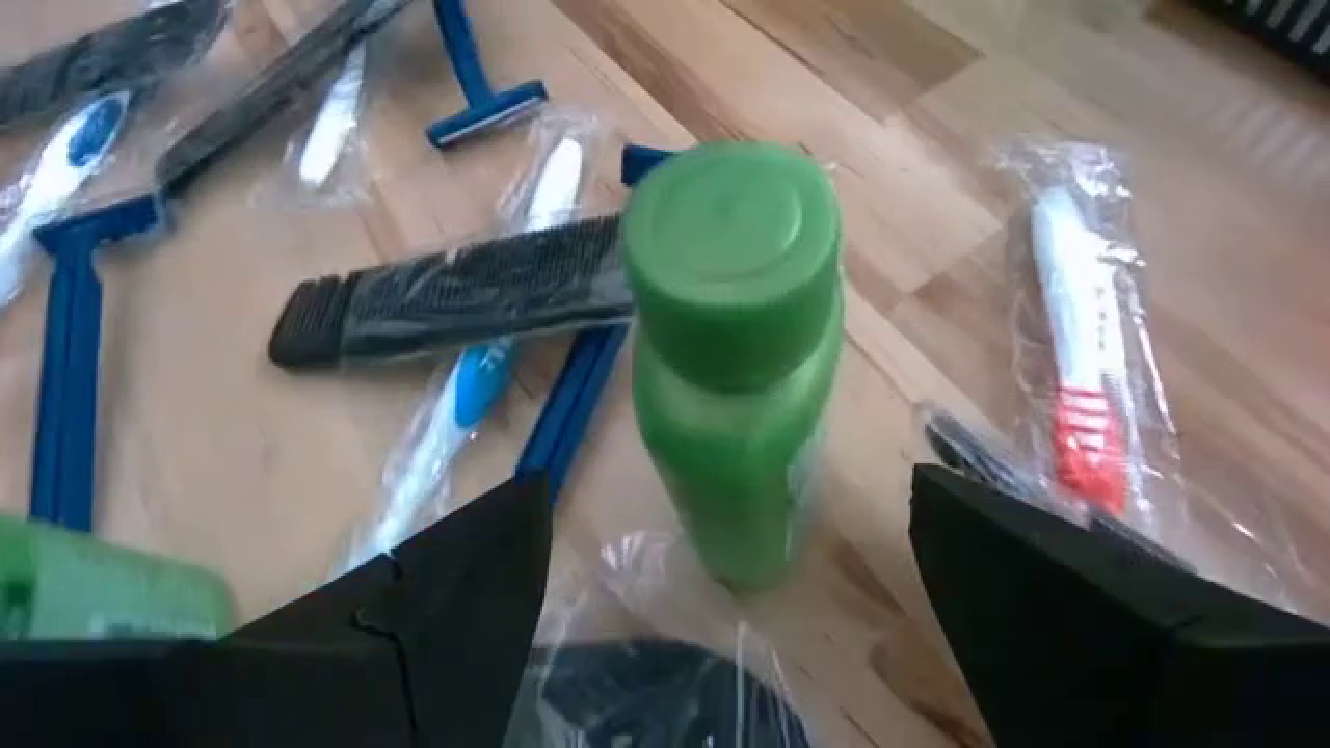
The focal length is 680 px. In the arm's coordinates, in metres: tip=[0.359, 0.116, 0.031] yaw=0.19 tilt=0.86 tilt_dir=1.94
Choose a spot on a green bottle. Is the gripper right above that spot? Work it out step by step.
Green bottle: at (732, 219)
Going straight down, the gripper lands at: (744, 491)
Gap right in the picture ≈ 0.006 m
Gap up in the picture ≈ 0.013 m
Picture right, in the arm's axes = (cos(yaw), sin(yaw)) = (cos(0.19), sin(0.19)) = (0.982, 0.189)
Picture up, in the arm's axes = (-sin(yaw), cos(yaw)) = (-0.189, 0.982)
Move = gap right · picture right + gap up · picture up = 0.006 · (0.982, 0.189) + 0.013 · (-0.189, 0.982) = (0.003, 0.014) m
Goal = tip + move = (0.359, 0.116) + (0.003, 0.014) = (0.362, 0.130) m
Distance to move = √(0.003² + 0.014²) = 0.014 m
Lined up (within 0.02 m)? 0.014 < 0.02, so yes
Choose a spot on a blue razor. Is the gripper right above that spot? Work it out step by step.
Blue razor: at (495, 107)
Going straight down, the gripper lands at: (744, 491)
Gap right in the picture ≈ -0.077 m
Gap up in the picture ≈ 0.141 m
Picture right, in the arm's axes = (cos(yaw), sin(yaw)) = (cos(0.19), sin(0.19)) = (0.982, 0.189)
Picture up, in the arm's axes = (-sin(yaw), cos(yaw)) = (-0.189, 0.982)
Move = gap right · picture right + gap up · picture up = -0.077 · (0.982, 0.189) + 0.141 · (-0.189, 0.982) = (-0.102, 0.124) m
Goal = tip + move = (0.359, 0.116) + (-0.102, 0.124) = (0.257, 0.240) m
Distance to move = √((-0.102)² + 0.124²) = 0.161 m
Lined up (within 0.02 m)? 0.161 ≥ 0.02, so no
